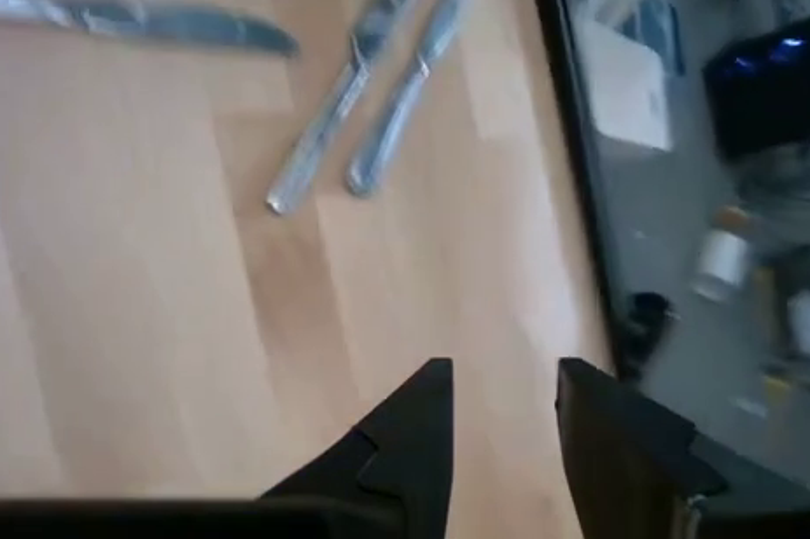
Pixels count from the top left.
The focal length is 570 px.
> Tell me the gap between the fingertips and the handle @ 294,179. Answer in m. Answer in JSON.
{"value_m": 0.237}
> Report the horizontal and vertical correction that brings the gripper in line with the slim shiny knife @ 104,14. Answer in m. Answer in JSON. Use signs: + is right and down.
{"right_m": -0.169, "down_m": -0.084}
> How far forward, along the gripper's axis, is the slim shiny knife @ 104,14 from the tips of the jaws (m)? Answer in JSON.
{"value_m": 0.186}
